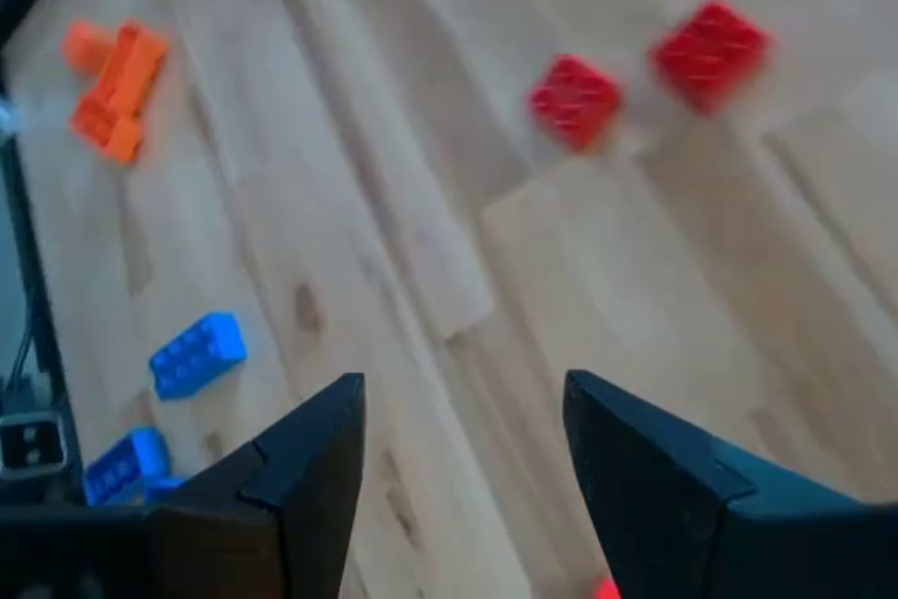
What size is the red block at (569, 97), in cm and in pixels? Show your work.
Actual size ~ 3.4 cm
Opposite edges: (546, 80), (606, 125)
Size in pixels = sqrt((606 - 546)**2 + (125 - 80)**2) = 75 px
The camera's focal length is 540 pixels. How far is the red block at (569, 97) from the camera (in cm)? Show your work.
Depth = focal length * actual size / size in pixels = 540 * 3.4 / 75 = 24.5 cm
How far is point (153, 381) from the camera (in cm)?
38.4
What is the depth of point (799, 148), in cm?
21.2
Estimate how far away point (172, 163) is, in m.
0.40
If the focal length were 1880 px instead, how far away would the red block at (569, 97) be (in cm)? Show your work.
Depth = focal length * actual size / size in pixels = 1880 * 3.4 / 75 = 85.2 cm
